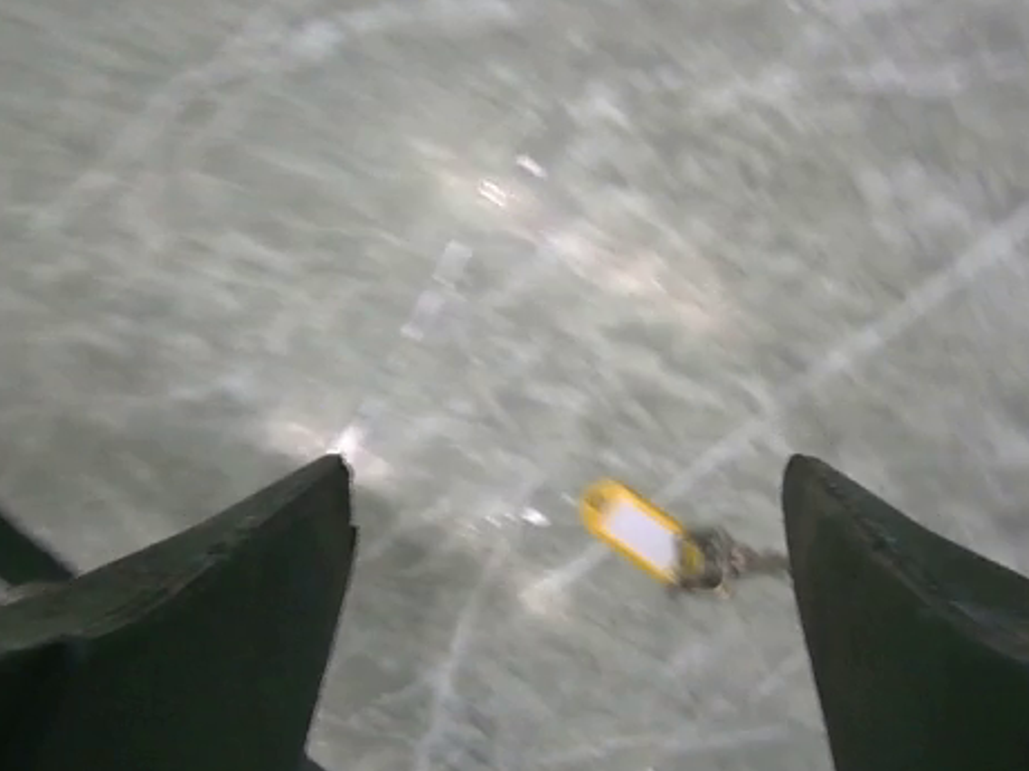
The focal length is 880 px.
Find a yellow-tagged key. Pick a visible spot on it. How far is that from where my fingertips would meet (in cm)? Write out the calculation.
Where the fingertips would meet: at (564, 478), depth ≈ 14.9 cm
Yellow-tagged key: at (616, 512), depth ≈ 33.6 cm
Ahead = object depth - fingertip depth = 33.6 - 14.9 = 18.7 cm
Right of the fingertips ≈ 1.3 cm
Down from the fingertips ≈ 3.7 cm
Total distance = sqrt(ahead^2 + right^2 + down^2) = sqrt(18.7^2 + 1.3^2 + 3.7^2) = 19.1 cm
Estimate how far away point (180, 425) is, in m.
0.387
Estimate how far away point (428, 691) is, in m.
0.347
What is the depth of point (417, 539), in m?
0.355
